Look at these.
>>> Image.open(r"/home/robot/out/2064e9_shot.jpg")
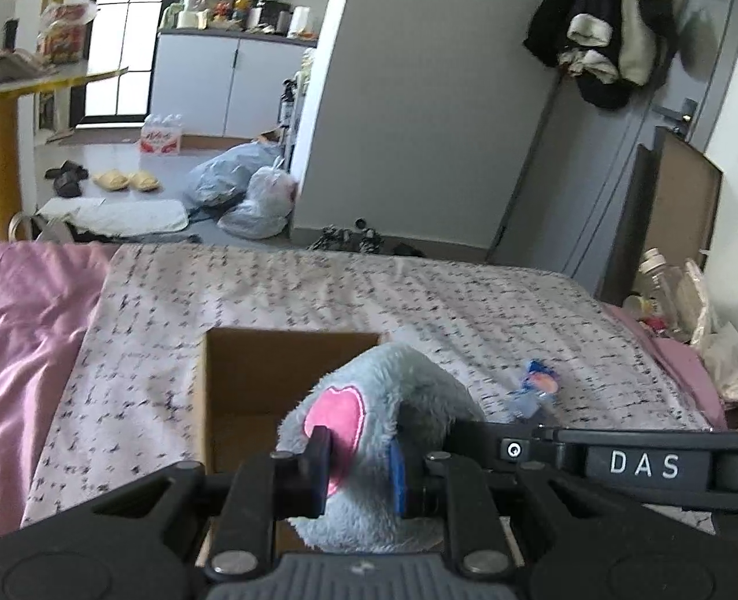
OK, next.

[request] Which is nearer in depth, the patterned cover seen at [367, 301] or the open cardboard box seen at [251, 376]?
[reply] the open cardboard box
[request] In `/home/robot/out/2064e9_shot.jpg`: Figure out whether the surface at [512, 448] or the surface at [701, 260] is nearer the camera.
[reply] the surface at [512, 448]
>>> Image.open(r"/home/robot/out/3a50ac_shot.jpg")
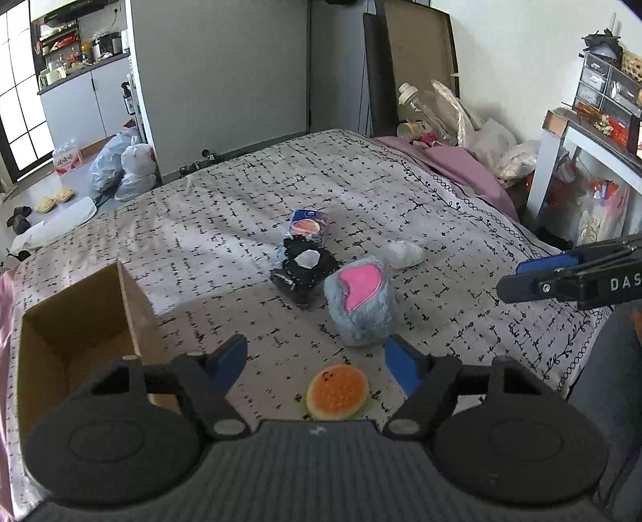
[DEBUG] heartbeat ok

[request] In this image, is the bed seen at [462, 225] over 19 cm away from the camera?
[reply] yes
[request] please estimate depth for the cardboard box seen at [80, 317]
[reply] 26.2 cm
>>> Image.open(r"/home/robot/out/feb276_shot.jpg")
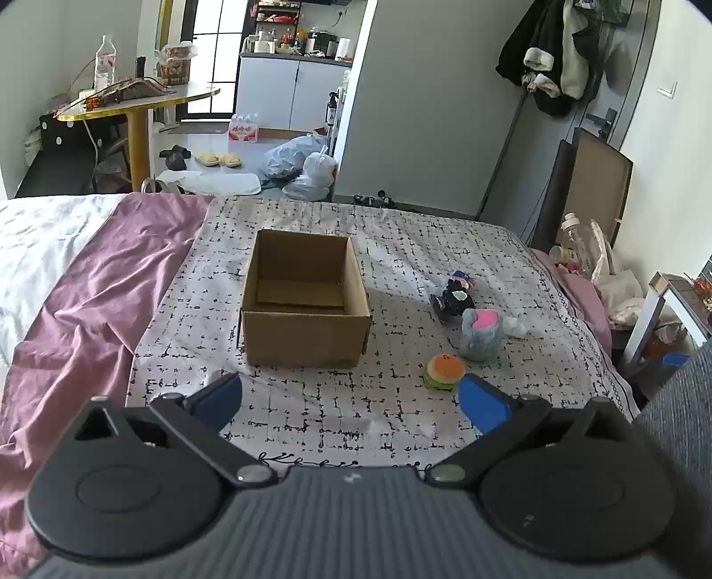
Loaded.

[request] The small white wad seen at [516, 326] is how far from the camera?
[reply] 56.8 cm
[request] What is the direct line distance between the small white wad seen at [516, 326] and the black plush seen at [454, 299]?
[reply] 15.1 cm
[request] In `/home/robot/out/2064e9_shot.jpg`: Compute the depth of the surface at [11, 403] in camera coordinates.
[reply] 30.6 cm
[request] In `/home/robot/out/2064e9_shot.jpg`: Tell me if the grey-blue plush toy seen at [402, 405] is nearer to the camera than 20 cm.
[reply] yes
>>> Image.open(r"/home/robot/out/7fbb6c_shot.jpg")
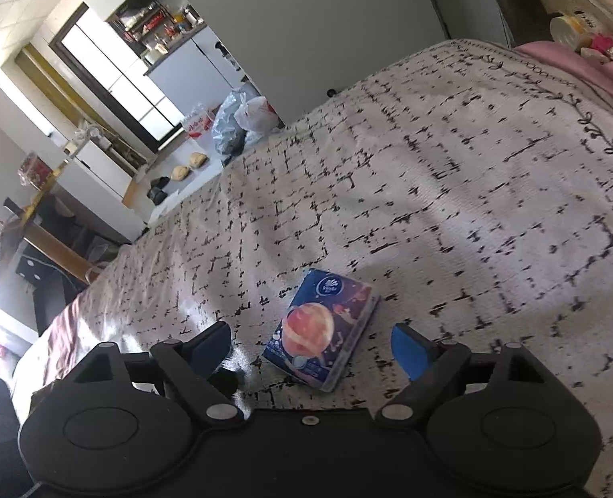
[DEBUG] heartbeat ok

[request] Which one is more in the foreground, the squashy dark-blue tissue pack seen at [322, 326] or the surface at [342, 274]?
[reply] the squashy dark-blue tissue pack seen at [322, 326]
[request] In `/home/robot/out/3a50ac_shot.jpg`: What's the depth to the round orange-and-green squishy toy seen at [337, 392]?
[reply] 24.9 cm
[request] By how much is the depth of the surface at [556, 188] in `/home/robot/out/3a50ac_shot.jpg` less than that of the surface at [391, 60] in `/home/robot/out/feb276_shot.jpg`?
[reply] 77.8 cm
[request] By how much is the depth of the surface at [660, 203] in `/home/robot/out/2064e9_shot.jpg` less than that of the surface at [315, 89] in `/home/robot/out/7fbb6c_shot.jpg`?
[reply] 37.3 cm
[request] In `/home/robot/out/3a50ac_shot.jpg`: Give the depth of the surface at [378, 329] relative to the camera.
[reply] 27.1 cm
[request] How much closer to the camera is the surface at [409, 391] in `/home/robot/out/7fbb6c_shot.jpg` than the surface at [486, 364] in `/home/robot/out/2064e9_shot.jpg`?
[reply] 48.4 cm
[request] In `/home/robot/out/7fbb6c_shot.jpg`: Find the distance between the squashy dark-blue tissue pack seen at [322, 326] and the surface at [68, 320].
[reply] 68.8 cm
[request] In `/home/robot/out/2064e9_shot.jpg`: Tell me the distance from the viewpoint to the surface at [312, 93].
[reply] 145.9 cm
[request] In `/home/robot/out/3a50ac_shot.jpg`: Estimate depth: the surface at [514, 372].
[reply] 7.7 cm
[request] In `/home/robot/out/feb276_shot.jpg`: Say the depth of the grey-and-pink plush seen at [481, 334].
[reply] 47.2 cm
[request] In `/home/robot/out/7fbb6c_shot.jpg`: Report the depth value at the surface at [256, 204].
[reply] 33.0 cm
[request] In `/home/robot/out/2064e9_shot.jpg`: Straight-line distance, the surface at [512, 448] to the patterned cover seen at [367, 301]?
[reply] 48.6 cm
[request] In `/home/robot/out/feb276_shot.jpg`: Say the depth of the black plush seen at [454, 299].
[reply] 53.4 cm
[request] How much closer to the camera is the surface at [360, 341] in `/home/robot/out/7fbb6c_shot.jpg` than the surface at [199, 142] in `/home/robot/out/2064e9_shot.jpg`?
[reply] 216.9 cm
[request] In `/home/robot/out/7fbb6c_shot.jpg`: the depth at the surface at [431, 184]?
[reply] 21.4 cm
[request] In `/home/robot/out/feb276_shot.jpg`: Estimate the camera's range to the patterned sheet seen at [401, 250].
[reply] 73.4 cm
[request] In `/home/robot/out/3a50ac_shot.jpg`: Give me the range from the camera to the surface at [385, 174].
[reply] 55.6 cm
